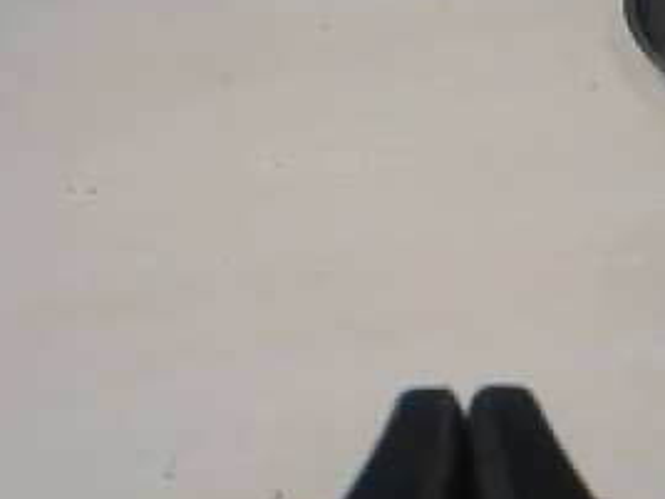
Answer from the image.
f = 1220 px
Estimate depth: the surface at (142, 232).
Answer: 16.7 inches
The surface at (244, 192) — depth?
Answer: 17.1 inches
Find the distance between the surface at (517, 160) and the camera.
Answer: 17.1 inches
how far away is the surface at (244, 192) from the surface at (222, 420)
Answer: 4.2 inches
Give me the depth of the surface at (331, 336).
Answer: 14.7 inches
